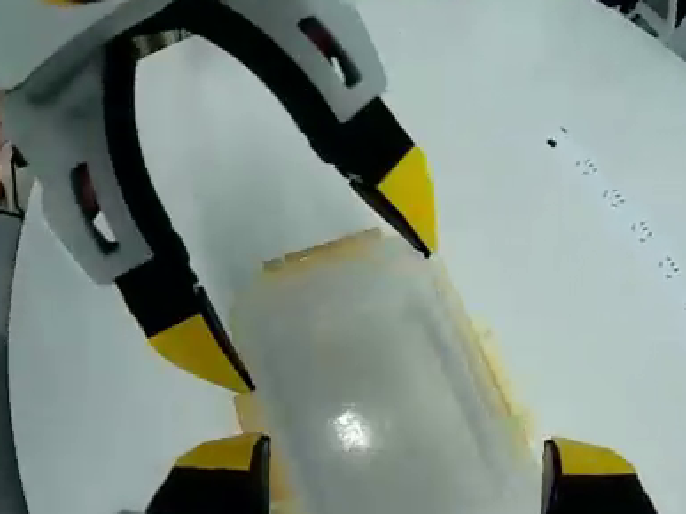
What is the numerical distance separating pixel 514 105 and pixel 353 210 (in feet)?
0.745

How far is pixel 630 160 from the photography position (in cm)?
30.2

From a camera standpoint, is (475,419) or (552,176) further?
(552,176)

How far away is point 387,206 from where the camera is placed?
0.134 meters

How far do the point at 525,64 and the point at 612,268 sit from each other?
314 millimetres

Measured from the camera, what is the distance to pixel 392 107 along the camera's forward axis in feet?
1.171

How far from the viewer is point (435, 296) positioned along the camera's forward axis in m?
0.243

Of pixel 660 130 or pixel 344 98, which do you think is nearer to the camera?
pixel 344 98

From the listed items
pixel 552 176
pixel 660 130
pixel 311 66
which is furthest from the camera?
pixel 660 130

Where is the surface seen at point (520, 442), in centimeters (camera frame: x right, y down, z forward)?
(10.3, 11.3, 18.7)

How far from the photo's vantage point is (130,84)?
3.36 inches

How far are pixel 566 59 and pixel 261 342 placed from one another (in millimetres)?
538

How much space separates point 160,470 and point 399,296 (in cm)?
20.4

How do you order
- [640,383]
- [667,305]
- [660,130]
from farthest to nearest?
1. [660,130]
2. [667,305]
3. [640,383]

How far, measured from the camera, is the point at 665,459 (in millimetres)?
156

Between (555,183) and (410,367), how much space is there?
211mm

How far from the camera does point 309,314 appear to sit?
0.246 m

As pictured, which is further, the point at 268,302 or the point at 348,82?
the point at 268,302

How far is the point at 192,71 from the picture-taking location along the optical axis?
452 mm

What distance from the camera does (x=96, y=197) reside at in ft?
0.283

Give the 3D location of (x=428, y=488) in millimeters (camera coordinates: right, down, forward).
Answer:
(44, 133, 181)

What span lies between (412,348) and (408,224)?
11.4cm

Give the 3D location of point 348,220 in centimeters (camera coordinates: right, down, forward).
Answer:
(0.4, -2.7, 28.3)
